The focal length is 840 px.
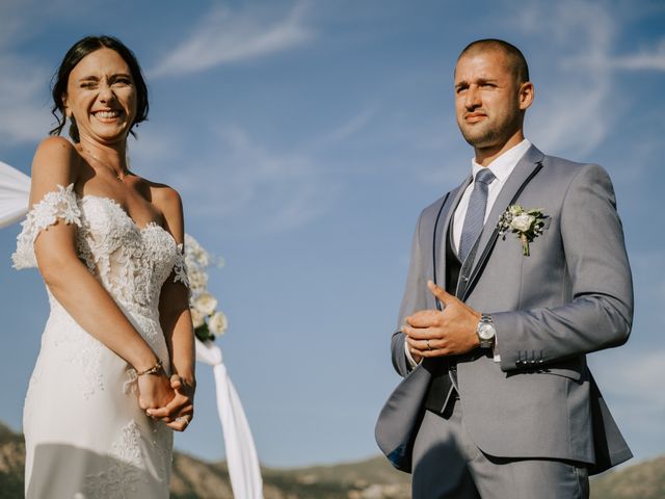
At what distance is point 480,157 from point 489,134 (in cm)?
15

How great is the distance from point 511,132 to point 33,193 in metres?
2.08

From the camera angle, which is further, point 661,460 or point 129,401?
point 661,460

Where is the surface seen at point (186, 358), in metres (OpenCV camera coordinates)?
(-0.63, 0.47, 3.65)

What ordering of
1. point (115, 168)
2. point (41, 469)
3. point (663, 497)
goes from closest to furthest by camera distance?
point (41, 469), point (115, 168), point (663, 497)

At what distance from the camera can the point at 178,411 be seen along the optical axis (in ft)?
11.0

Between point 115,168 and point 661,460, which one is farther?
point 661,460

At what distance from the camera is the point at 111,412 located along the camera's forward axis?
10.9 ft

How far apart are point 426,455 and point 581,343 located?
787 millimetres

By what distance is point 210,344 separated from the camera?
924 centimetres

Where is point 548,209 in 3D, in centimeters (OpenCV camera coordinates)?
(90, -17, 353)

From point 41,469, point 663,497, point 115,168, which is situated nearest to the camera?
point 41,469

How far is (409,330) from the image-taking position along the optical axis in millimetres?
3350

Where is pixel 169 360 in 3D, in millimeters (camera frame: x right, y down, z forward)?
(-705, 480, 3660)

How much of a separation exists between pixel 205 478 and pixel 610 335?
8.91 meters

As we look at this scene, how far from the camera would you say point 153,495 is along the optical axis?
337 cm

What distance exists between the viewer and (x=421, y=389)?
11.6ft

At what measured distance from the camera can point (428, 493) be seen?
3.49 m

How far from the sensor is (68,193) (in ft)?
11.1

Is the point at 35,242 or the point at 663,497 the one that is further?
the point at 663,497

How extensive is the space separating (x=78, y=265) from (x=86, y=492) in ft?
2.83

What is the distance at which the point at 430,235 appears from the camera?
12.9 ft

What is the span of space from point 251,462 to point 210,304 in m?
1.78
